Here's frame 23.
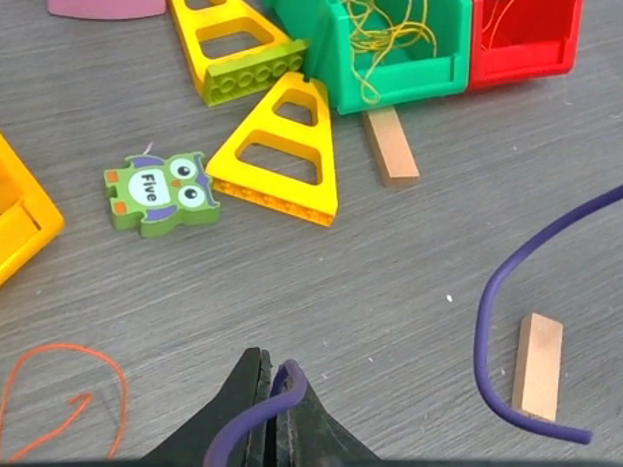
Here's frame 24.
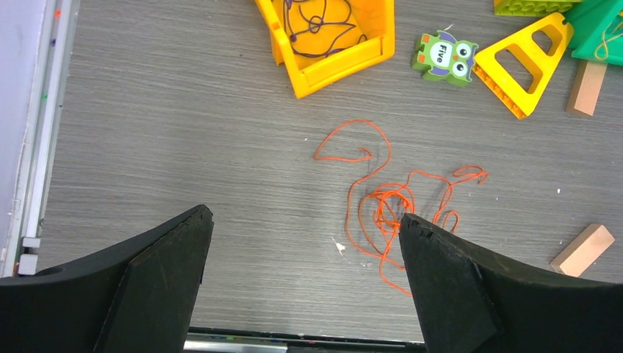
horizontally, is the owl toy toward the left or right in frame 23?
left
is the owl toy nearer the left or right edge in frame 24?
right
